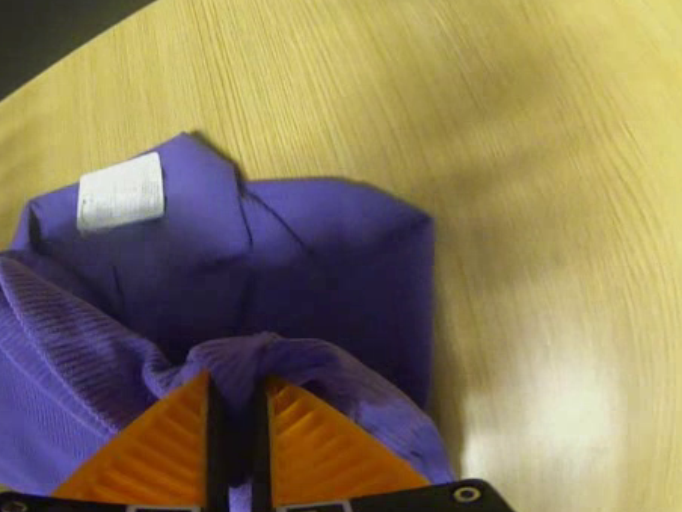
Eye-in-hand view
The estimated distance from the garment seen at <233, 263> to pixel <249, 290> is 2.1 centimetres.
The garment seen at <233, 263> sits 28.3 centimetres from the camera.
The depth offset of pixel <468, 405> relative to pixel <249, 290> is -3.8 centimetres.
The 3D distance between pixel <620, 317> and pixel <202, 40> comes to 34.9 centimetres.
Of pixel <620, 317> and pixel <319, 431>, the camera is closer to pixel <319, 431>.
